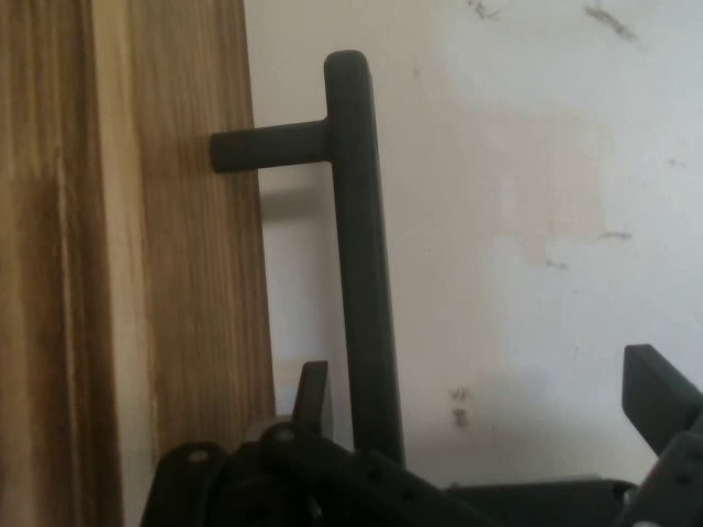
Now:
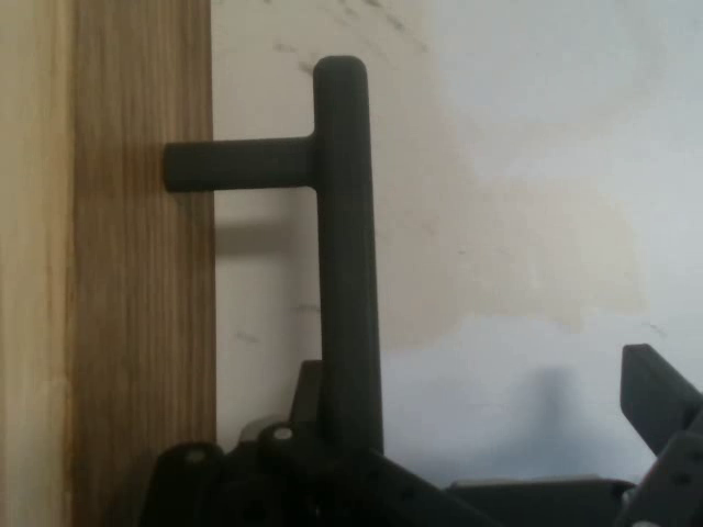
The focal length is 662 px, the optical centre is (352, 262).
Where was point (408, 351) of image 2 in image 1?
out of view
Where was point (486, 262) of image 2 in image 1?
out of view
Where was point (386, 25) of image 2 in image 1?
out of view
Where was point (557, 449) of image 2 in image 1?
out of view
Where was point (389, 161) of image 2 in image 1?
[681, 91]
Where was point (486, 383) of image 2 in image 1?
out of view
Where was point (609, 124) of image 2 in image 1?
out of view
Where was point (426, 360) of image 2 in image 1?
out of view
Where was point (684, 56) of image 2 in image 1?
out of view
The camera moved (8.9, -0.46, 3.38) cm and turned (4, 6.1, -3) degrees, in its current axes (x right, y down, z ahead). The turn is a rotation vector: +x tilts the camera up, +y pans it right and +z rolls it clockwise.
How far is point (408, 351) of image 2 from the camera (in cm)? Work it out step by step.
Match in image 1: out of view, so can't triangulate
Depth ≈ 23.6 cm
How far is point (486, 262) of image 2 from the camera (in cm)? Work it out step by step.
Match in image 1: out of view, so can't triangulate
Depth ≈ 23.8 cm
